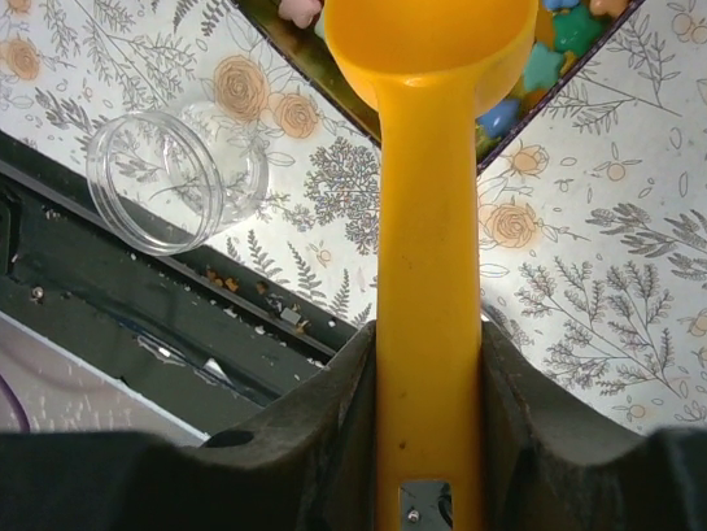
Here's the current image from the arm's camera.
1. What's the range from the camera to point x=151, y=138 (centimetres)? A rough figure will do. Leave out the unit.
40
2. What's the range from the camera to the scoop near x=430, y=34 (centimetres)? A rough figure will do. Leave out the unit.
11
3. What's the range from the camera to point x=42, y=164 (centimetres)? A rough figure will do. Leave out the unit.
46
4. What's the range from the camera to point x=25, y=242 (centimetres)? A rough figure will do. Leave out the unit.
49
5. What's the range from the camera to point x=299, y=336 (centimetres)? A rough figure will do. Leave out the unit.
43
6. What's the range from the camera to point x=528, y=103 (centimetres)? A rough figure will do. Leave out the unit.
27
